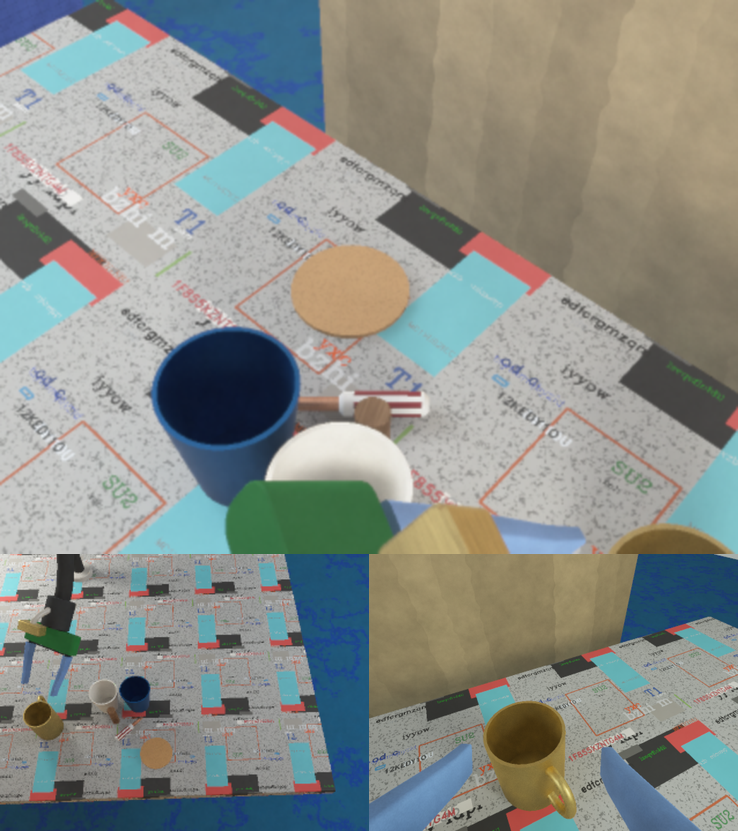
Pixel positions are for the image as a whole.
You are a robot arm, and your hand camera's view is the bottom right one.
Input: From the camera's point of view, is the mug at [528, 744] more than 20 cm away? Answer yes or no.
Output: yes
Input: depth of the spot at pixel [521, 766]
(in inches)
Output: ~7.4 in
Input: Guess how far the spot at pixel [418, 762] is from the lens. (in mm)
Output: ~301 mm
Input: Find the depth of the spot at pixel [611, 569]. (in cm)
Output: ~74.2 cm
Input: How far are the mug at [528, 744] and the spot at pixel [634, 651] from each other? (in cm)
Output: ~32.0 cm
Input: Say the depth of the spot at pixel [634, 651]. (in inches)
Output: ~19.0 in
